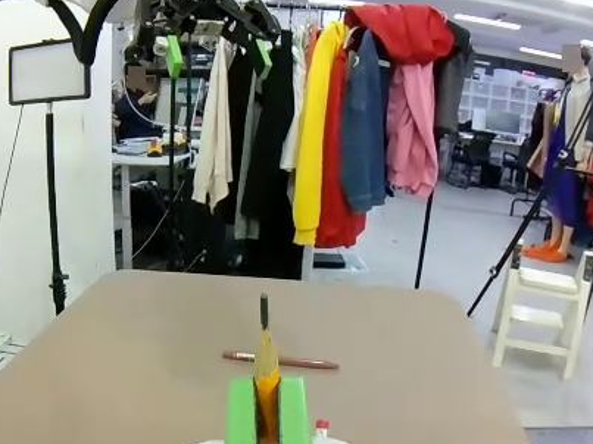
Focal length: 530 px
depth of the spot at pixel (520, 190): 5.98 metres
depth of the spot at pixel (551, 284): 2.37 metres
depth of the spot at pixel (346, 152): 1.83 metres
